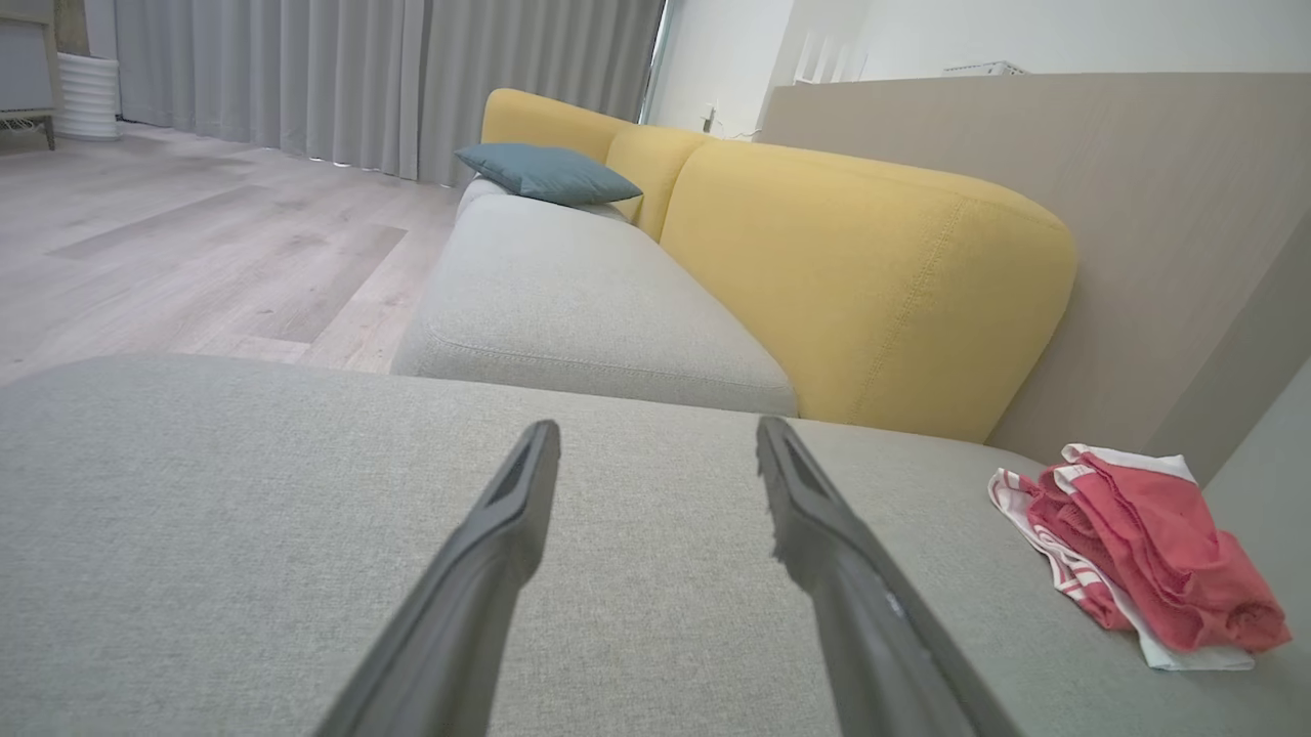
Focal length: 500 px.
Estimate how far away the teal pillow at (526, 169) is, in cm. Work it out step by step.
Actual size ≈ 65.5 cm
Edges: (456, 155), (641, 192)
Size in pixels = √((641 - 456)² + (192 - 155)²) = 189 px
Depth = focal length × actual size / size in pixels = 500 × 65.5 / 189 = 173.3 cm
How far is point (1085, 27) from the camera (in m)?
1.002
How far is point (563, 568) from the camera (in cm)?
27.2
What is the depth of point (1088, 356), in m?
0.715
